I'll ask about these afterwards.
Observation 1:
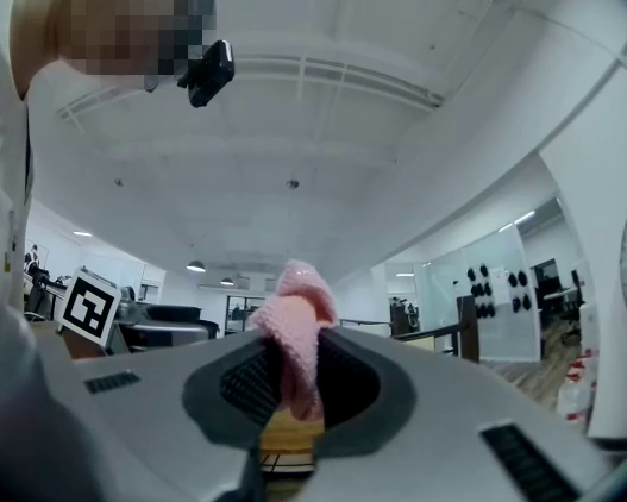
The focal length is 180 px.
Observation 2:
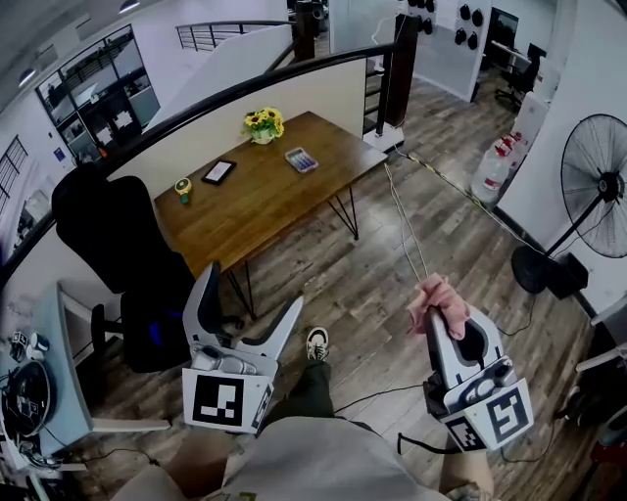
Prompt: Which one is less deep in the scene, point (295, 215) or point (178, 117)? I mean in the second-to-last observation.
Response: Point (178, 117).

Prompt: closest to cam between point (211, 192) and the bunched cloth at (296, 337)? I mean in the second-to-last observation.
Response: The bunched cloth at (296, 337).

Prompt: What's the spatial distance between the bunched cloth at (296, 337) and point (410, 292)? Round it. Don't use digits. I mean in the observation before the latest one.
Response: Five hundred twenty-five centimetres.

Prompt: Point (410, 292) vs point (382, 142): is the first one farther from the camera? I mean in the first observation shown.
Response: Yep.

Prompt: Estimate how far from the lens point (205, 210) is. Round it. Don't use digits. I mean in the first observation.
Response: Three hundred eighty-seven centimetres.

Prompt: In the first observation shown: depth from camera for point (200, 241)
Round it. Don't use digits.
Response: Five hundred twelve centimetres.

